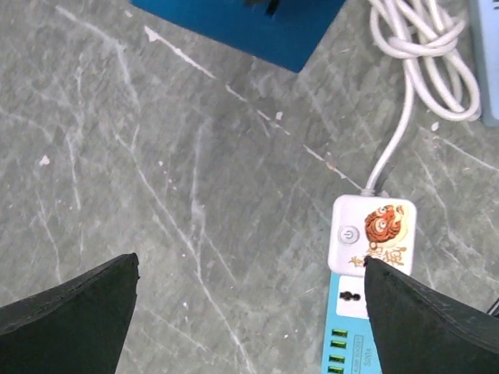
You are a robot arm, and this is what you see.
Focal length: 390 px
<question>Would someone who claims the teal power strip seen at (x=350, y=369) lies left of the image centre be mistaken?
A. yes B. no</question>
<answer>A</answer>
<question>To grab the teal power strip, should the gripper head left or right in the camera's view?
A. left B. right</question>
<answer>B</answer>
